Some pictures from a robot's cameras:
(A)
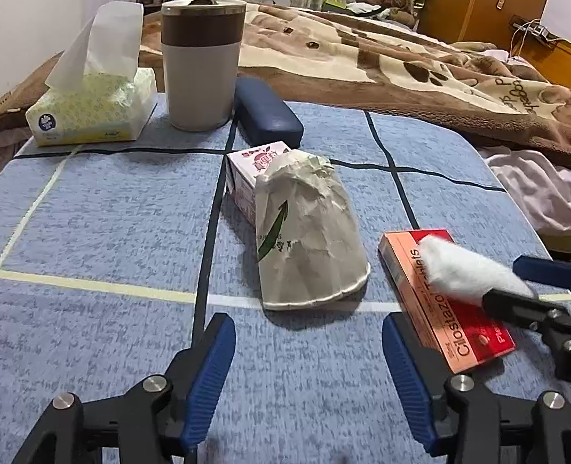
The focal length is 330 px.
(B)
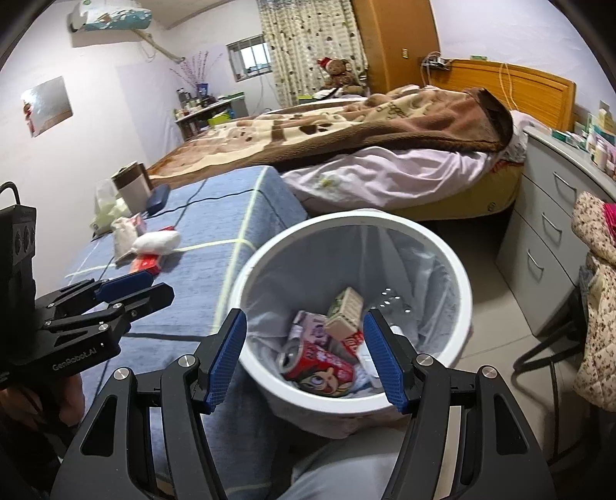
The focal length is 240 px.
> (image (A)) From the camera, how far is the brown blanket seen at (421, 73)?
The camera sees the brown blanket seen at (421, 73) at a depth of 30.9 inches.
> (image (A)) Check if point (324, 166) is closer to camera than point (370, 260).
Yes
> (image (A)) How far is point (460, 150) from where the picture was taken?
The distance from the camera to point (460, 150) is 14.9 inches.
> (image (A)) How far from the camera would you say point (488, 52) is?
Point (488, 52) is at a depth of 51.9 inches.
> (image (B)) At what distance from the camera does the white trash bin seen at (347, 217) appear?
Looking through the camera, the white trash bin seen at (347, 217) is about 12.0 inches away.
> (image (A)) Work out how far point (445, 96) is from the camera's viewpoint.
The camera sees point (445, 96) at a depth of 27.6 inches.
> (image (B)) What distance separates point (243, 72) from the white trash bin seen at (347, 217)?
The white trash bin seen at (347, 217) lies at a distance from point (243, 72) of about 113.5 inches.
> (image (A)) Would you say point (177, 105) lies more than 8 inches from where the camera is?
Yes
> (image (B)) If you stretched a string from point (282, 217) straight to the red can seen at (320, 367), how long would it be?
The straight-line distance between point (282, 217) and the red can seen at (320, 367) is 13.1 inches.
